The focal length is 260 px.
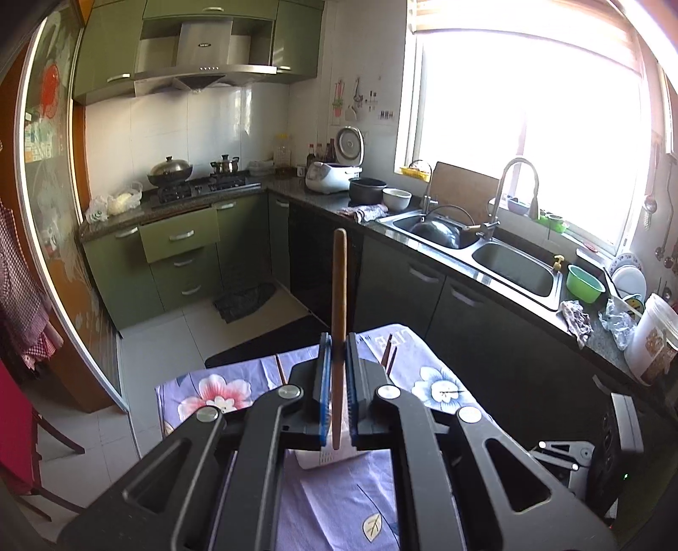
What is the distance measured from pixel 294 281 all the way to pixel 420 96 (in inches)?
58.87

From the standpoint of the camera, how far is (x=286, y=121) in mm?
2037

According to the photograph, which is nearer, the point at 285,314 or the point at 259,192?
the point at 259,192

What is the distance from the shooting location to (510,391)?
725mm

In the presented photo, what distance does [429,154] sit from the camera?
4.705 feet

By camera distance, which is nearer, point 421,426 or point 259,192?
point 421,426

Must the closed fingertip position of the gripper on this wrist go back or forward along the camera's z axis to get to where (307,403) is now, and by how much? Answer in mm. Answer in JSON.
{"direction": "back", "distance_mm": 51}

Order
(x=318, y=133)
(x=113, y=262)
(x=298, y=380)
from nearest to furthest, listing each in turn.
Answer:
(x=298, y=380) → (x=113, y=262) → (x=318, y=133)

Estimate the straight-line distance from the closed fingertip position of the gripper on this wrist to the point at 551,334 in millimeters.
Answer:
795

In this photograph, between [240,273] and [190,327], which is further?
[240,273]

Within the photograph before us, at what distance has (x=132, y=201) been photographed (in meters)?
1.26

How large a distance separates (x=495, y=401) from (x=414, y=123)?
1.60 m

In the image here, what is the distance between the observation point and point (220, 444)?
2.43 inches

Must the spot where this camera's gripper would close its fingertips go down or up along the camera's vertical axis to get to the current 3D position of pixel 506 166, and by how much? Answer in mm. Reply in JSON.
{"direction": "up", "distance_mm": 509}

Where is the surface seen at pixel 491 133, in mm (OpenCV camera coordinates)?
(845, -790, 1075)

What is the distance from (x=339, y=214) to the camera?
1176 millimetres

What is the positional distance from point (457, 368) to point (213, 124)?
226.0cm

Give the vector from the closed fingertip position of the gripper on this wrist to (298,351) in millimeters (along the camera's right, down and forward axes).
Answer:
(-88, 134, 451)

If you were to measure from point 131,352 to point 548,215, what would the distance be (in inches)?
99.02

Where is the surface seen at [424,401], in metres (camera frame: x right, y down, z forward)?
(0.185, 0.257, 0.479)

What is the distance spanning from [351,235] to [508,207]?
2.647 ft

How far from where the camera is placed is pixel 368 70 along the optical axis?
134.5 centimetres

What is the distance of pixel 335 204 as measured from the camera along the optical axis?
1309mm

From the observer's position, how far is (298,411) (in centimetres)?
7.7

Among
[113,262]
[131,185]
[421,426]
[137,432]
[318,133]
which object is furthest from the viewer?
[318,133]

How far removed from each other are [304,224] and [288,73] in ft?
3.90

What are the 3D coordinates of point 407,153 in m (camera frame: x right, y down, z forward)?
(0.461, -0.802, 1.502)
